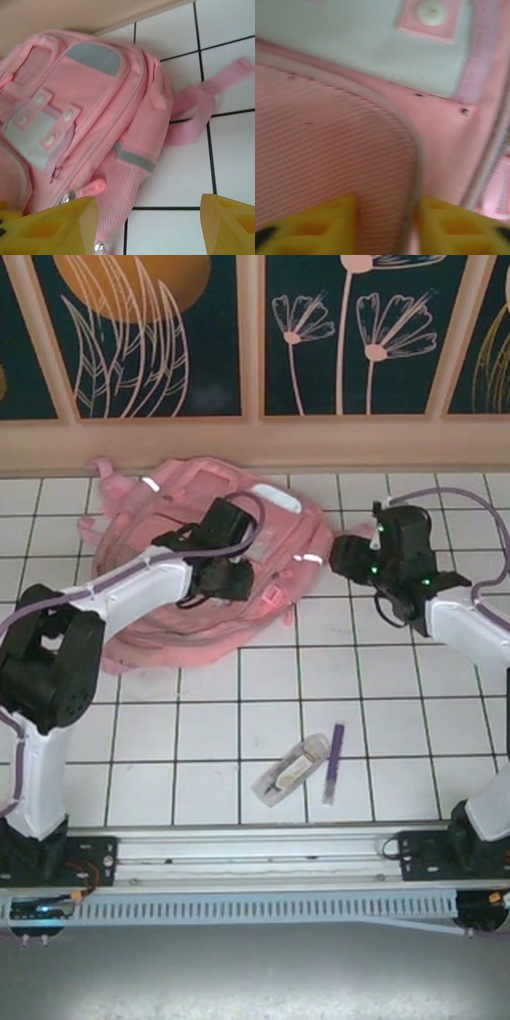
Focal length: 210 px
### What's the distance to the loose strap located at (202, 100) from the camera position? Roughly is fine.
about 25 cm

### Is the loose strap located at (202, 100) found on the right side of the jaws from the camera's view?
yes

